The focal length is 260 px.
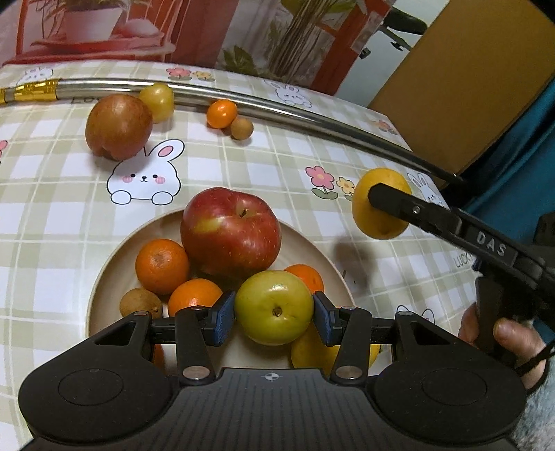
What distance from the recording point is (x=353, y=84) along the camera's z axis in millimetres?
932

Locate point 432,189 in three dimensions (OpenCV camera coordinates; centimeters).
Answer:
(33.0, -9.2, 45.3)

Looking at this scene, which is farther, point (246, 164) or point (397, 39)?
point (397, 39)

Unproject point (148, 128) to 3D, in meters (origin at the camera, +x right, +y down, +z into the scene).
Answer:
(-0.112, -0.095, 0.202)

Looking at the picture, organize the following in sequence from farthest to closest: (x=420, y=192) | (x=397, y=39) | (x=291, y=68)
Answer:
(x=397, y=39) → (x=291, y=68) → (x=420, y=192)

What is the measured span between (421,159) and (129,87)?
528 mm

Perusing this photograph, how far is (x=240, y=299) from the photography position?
0.437 ft

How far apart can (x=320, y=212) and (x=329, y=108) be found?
0.28 m

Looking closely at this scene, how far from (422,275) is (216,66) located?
63.7 cm

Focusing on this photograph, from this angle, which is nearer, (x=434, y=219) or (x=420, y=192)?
(x=434, y=219)

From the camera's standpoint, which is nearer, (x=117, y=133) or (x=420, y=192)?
(x=117, y=133)

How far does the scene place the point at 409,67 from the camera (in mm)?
481

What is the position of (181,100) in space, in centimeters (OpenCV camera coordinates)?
(-11.0, -16.4, 27.4)

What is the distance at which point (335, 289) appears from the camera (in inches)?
8.15

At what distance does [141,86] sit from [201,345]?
303mm

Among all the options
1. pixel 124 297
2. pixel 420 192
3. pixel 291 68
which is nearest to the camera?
pixel 124 297

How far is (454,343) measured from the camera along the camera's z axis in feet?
0.21

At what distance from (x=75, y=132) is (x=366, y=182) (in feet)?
0.96

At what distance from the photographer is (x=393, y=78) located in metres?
0.53

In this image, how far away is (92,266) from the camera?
15.6 cm

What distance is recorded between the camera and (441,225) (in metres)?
0.14

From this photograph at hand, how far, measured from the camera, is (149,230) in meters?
0.17

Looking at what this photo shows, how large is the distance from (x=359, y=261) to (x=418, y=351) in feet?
0.68
